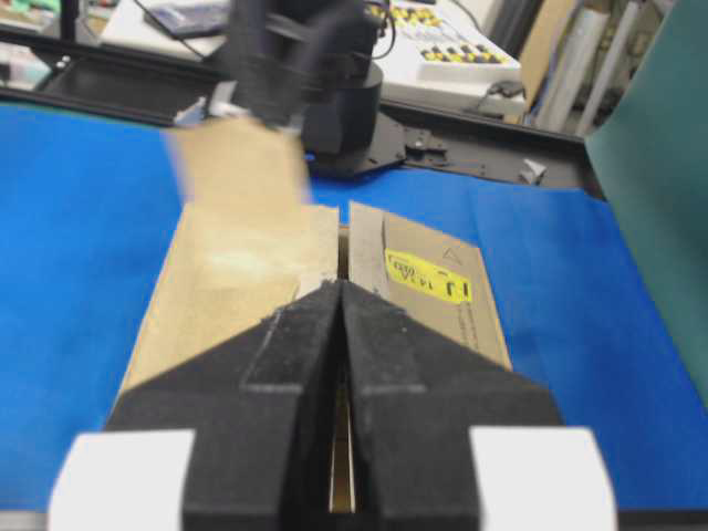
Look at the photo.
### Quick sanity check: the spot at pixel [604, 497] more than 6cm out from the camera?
yes

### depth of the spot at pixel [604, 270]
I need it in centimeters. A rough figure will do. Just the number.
72

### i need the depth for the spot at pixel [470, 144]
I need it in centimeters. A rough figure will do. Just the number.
93

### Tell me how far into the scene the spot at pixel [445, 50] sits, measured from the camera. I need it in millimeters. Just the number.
1231

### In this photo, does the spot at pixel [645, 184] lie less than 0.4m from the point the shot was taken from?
no

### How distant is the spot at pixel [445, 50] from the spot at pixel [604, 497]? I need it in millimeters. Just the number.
1230

